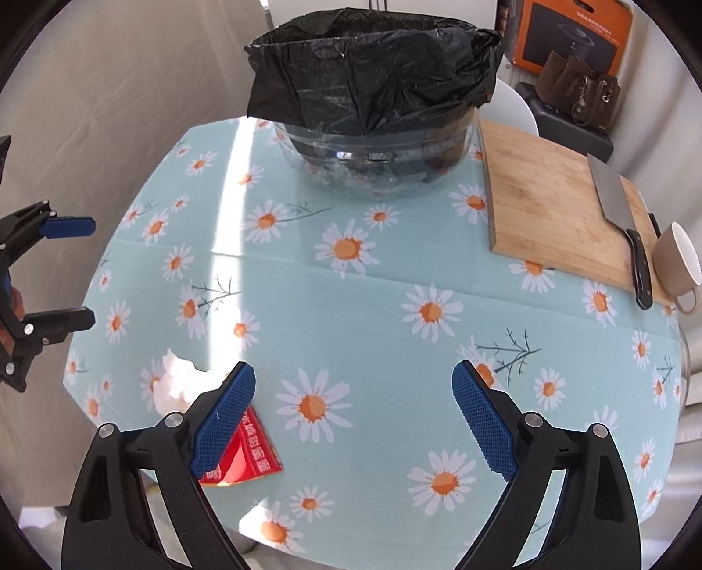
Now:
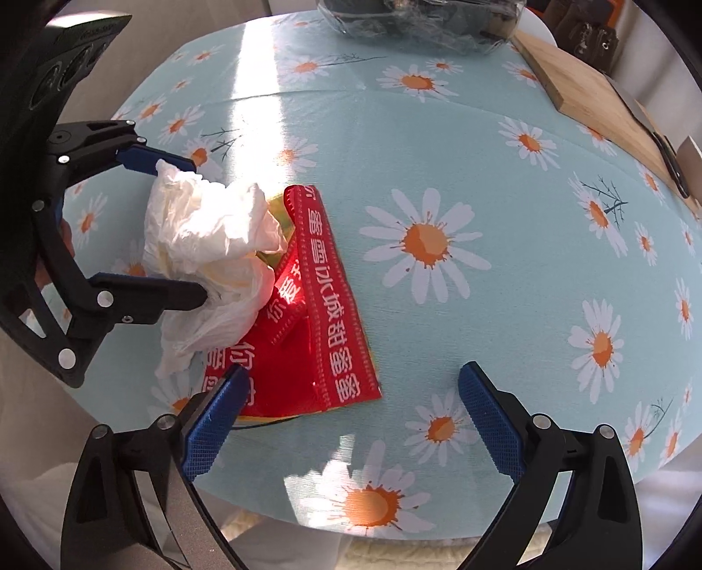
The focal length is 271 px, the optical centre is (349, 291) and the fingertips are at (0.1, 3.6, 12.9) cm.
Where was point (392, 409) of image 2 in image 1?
[284, 487]
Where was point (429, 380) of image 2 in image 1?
[305, 478]
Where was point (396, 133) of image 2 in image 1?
[312, 317]
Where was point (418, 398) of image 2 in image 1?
[298, 486]
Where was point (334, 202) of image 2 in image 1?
[264, 374]
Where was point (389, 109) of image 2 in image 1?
[314, 288]
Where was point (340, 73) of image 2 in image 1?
[289, 234]
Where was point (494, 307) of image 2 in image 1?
[349, 450]
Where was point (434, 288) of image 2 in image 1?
[312, 434]
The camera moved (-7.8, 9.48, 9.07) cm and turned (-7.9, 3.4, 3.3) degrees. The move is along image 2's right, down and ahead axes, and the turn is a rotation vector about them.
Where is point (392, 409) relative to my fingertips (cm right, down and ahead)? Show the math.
Match in image 1: (284, 487)
Lens distortion: too large to triangulate
Depth by eye ≈ 11.2 cm
Right of the camera ≈ 1.9 cm
Down from the camera ≈ 5.3 cm
Offset = (right, down, depth) − fingertips = (1.9, 5.3, 11.2) − (0.1, 3.6, 12.9) = (1.8, 1.7, -1.7) cm
Is that point where the fingertips would close? maybe
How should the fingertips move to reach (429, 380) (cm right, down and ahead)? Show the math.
Match in image 1: (305, 478)
Lens distortion: too large to triangulate
Depth by eye ≈ 11.4 cm
Right of the camera ≈ 3.6 cm
Down from the camera ≈ 4.0 cm
Offset = (right, down, depth) − fingertips = (3.6, 4.0, 11.4) − (0.1, 3.6, 12.9) = (3.5, 0.4, -1.5) cm
Is that point where the fingertips would close? maybe
